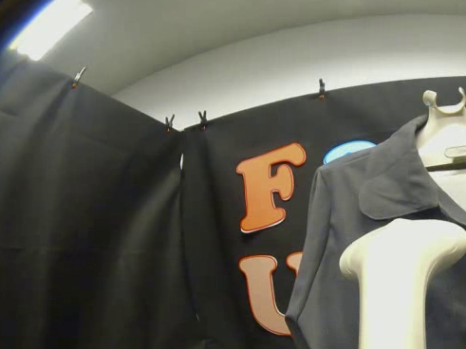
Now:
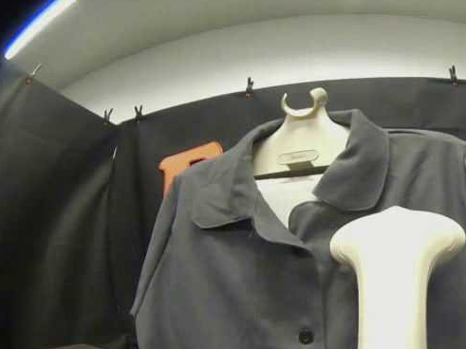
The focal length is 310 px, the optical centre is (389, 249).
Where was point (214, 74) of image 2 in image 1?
[275, 78]
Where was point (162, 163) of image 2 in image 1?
[239, 167]
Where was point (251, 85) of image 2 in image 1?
[324, 87]
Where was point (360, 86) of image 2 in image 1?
[435, 86]
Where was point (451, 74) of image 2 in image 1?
out of view
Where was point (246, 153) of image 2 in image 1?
[412, 146]
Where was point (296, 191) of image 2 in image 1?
out of view
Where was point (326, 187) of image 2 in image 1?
out of view
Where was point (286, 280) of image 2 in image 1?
out of view
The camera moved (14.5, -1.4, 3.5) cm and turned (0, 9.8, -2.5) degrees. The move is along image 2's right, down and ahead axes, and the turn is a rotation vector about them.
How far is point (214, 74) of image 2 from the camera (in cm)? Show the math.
Match in image 1: (275, 78)
Lens distortion: too large to triangulate
Estimated depth ≈ 133.2 cm
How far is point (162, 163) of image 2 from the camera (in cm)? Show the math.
Match in image 1: (239, 167)
Lens distortion: too large to triangulate
Estimated depth ≈ 94.6 cm
